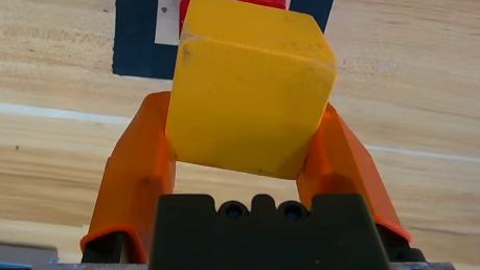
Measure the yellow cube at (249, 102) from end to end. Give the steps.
Actual size ≈ 5.2 cm
Endpoints: (238, 170), (267, 7)
Apparent size = √((267 - 238)² + (170 - 7)²) = 166 px
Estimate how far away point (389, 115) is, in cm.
22.4
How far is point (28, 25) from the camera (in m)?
0.200
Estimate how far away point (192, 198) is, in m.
0.080
